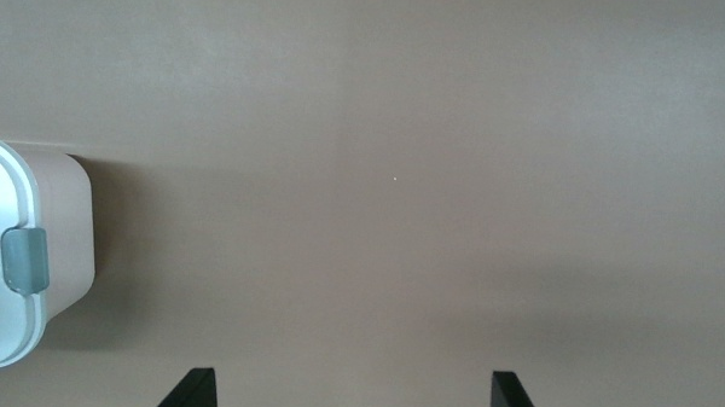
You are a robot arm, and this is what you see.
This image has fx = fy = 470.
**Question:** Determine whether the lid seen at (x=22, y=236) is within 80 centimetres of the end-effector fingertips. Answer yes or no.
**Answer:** Yes.

